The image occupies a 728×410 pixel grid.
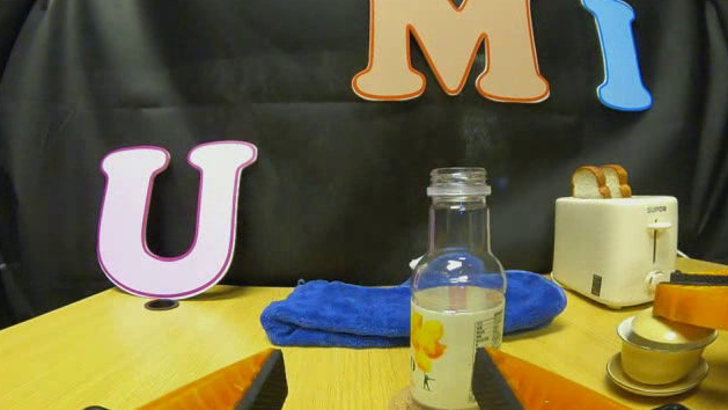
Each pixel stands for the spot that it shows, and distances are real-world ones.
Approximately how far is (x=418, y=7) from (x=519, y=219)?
1.507ft

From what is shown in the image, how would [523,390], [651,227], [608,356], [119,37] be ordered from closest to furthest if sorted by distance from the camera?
[523,390] → [608,356] → [651,227] → [119,37]

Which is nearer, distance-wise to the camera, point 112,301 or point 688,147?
point 112,301

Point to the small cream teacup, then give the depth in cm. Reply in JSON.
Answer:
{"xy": [657, 354], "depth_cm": 17.3}

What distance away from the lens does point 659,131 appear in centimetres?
56.8

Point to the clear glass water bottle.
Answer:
(457,291)

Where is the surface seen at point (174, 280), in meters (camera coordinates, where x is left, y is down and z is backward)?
(0.293, 0.133, -0.508)

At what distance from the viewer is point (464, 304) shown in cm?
19.5

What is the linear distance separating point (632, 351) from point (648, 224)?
0.26 metres

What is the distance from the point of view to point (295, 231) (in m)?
0.60

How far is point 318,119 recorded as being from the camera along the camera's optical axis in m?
0.58

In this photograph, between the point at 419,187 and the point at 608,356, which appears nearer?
the point at 608,356

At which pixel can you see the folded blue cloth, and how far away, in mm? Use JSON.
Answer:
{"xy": [347, 312], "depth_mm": 397}

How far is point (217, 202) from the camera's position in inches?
21.92

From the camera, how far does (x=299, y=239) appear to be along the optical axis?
0.60 meters

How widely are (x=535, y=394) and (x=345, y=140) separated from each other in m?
0.53

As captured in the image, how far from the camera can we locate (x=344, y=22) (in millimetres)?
564

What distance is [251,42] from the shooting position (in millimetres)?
560

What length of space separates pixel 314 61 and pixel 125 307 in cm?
52.6

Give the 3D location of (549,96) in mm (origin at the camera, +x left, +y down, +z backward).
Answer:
(-329, -219, -576)
